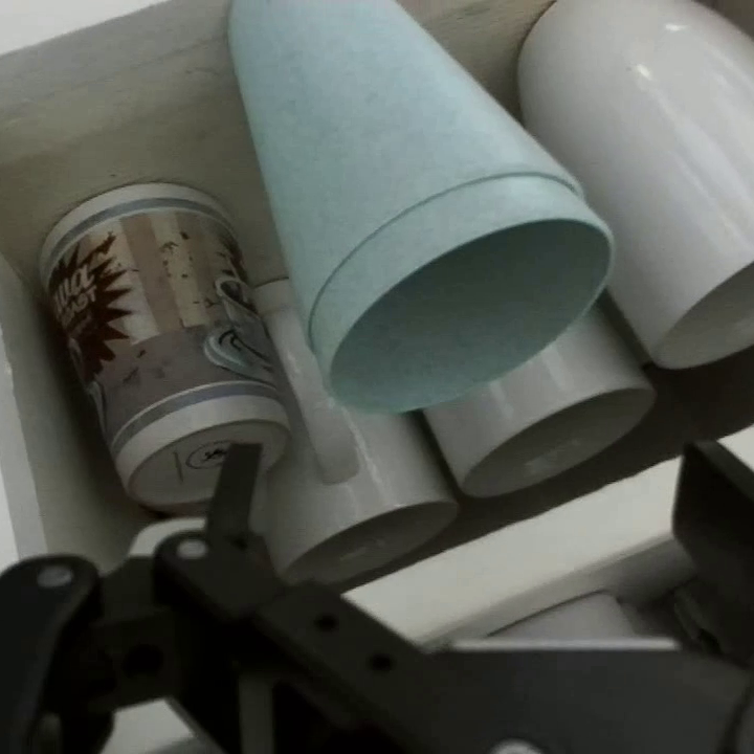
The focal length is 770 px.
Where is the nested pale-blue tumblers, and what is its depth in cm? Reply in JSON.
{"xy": [401, 211], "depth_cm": 19.0}
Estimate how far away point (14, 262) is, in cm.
33.3
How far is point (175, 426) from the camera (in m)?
0.284
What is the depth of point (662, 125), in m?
0.281
